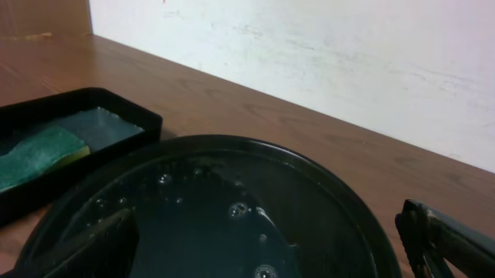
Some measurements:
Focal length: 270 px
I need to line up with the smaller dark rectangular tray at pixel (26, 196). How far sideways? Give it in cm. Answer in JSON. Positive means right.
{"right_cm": -23.7}

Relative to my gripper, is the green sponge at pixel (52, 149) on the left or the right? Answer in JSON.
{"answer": "left"}

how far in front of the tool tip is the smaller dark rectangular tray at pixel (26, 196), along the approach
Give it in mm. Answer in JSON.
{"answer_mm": 140}

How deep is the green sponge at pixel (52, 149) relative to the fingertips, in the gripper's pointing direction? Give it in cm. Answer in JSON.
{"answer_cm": 21.7}

